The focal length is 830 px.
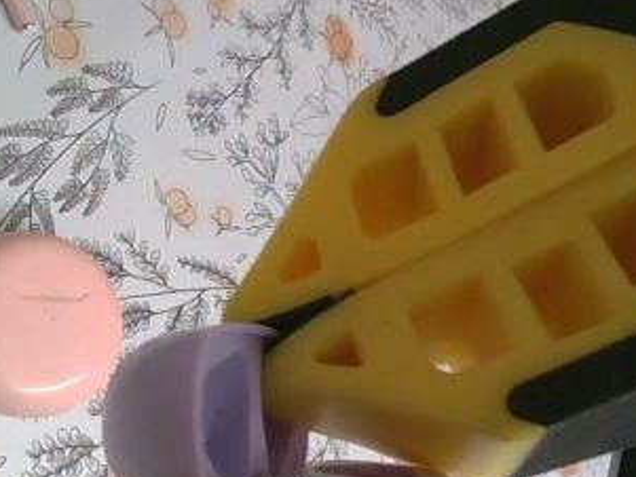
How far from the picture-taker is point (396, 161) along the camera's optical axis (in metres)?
0.107

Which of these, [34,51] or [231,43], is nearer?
[34,51]

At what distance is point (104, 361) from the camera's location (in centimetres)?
23.0

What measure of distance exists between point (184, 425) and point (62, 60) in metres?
0.211

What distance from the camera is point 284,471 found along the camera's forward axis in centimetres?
10.2

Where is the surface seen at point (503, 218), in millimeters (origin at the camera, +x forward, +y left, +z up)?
(97, -22, 2)

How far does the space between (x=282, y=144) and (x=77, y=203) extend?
0.097m

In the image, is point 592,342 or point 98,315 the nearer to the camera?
point 592,342

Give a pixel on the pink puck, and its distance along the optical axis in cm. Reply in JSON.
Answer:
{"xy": [26, 328], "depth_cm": 21.5}

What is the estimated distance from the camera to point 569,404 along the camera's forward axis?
0.282 ft

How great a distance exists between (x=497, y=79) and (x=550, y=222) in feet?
0.066

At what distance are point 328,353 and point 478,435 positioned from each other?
2.1 centimetres

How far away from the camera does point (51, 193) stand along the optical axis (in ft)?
0.832

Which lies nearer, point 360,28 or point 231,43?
point 231,43

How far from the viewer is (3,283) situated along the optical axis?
0.702 ft

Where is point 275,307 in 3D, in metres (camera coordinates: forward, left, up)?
(0.104, 0.005, -0.009)

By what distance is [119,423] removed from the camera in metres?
0.083

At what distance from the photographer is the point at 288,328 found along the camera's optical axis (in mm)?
103
